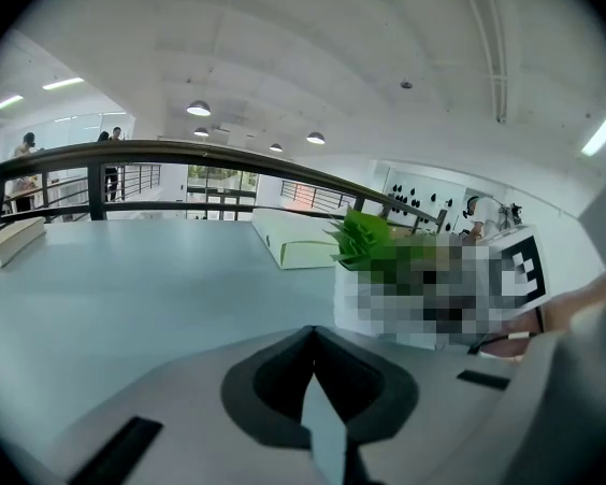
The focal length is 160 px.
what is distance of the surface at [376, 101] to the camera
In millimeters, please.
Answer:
Approximately 3132 millimeters.
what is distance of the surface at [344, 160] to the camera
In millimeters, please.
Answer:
Approximately 5098 millimeters.
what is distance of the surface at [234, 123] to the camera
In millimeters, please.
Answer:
Approximately 4979 millimeters.
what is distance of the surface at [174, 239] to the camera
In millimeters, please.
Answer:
Approximately 351 millimeters.
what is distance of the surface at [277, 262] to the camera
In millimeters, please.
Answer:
Approximately 344 millimeters.
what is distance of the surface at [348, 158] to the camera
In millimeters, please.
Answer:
Approximately 4962 millimeters.
